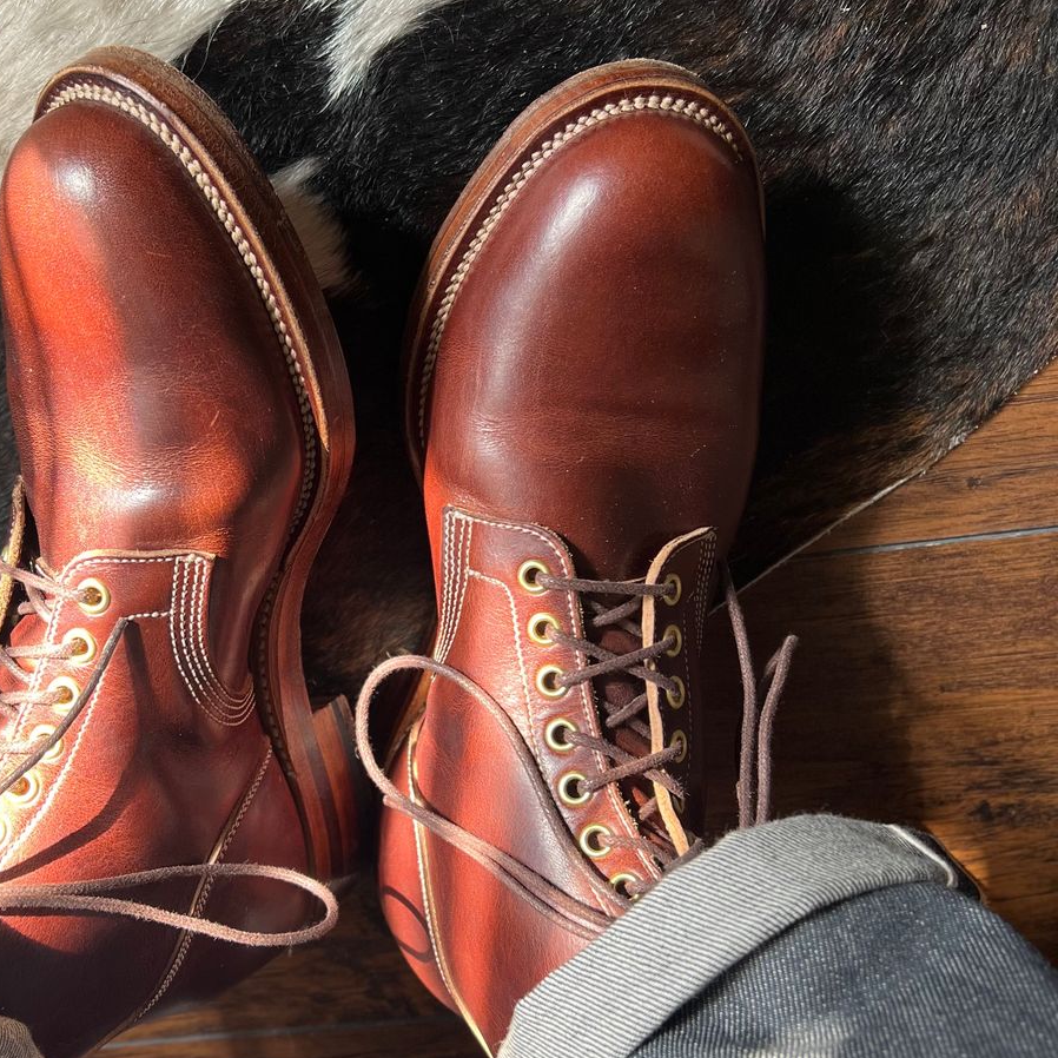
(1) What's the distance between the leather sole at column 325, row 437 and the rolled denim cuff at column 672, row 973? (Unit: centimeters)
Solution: 20.7
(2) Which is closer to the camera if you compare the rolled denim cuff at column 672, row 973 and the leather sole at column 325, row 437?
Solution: rolled denim cuff
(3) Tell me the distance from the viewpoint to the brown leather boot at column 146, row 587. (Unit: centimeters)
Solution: 51.5
